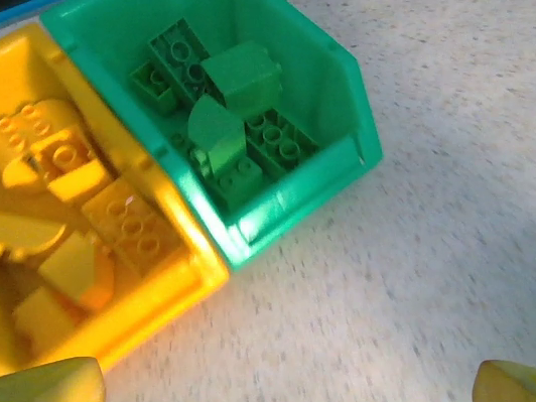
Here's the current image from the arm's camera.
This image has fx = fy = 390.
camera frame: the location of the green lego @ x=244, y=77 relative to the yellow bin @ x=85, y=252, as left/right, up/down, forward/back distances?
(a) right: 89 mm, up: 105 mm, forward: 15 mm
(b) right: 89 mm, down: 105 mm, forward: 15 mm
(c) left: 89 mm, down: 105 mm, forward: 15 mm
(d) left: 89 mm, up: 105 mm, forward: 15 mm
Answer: a
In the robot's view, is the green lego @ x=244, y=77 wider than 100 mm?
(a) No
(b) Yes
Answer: a
